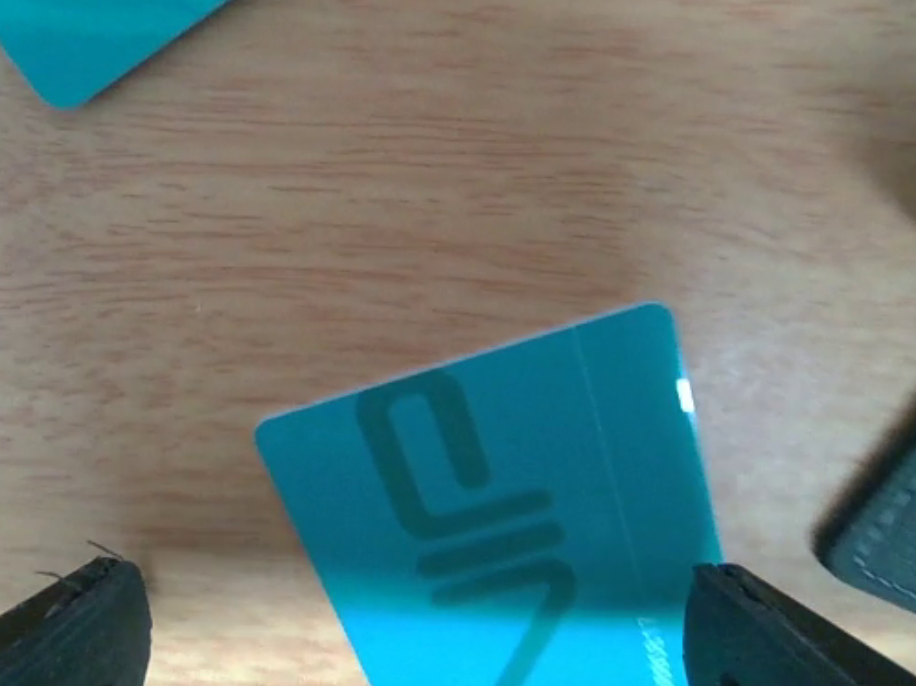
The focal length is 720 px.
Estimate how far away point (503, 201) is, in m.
0.08
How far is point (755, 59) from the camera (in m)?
0.07
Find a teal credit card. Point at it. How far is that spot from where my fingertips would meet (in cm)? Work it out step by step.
Where the fingertips would meet: at (416, 602), depth ~ 9.5 cm
Teal credit card: at (501, 514), depth ~ 9.6 cm
Forward = object depth - fingertip depth = 9.6 - 9.5 = 0.1 cm
Right of the fingertips ~ 1.1 cm
Down from the fingertips ~ -1.2 cm
Straight-line distance = sqrt(forward**2 + right**2 + down**2) = sqrt(0.1**2 + 1.1**2 + (-1.2)**2) = 1.6 cm
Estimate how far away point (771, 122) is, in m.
0.08
